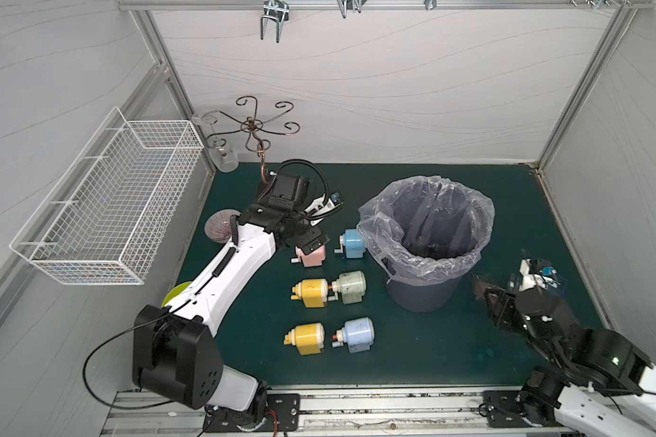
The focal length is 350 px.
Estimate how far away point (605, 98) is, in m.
0.955
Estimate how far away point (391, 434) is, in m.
0.726
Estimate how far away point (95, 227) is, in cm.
68.1
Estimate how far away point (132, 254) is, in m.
0.581
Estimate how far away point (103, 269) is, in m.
0.564
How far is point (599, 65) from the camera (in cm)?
95.5
